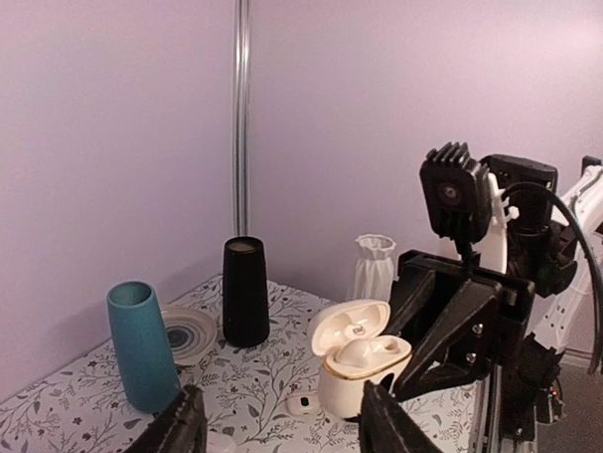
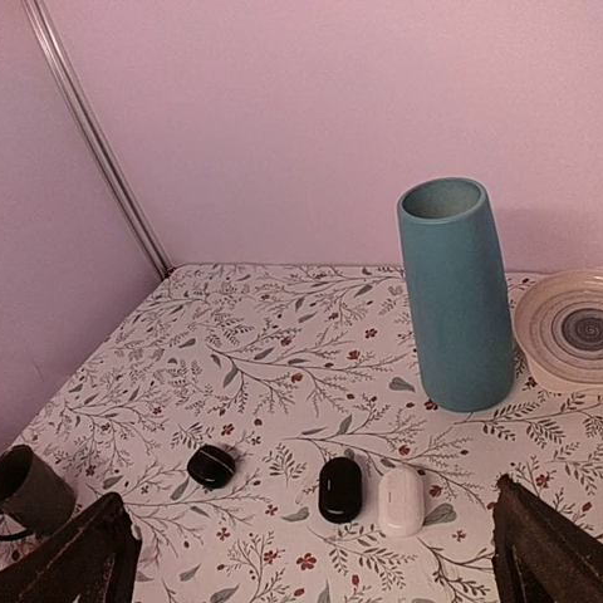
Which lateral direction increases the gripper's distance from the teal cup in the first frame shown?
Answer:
right
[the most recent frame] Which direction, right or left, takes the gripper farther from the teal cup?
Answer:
left
